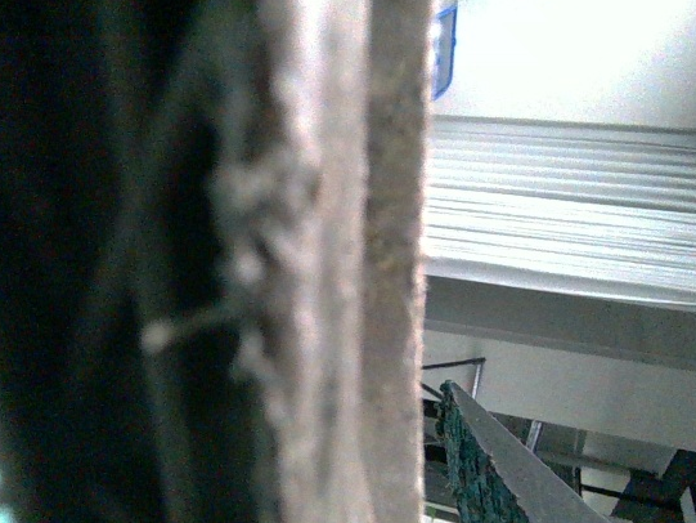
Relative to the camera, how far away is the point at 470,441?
8.9 centimetres

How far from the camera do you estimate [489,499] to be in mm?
80

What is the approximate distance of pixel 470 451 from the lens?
0.09 meters

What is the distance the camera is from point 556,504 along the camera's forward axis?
6.9cm

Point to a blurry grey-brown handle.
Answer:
(358, 161)
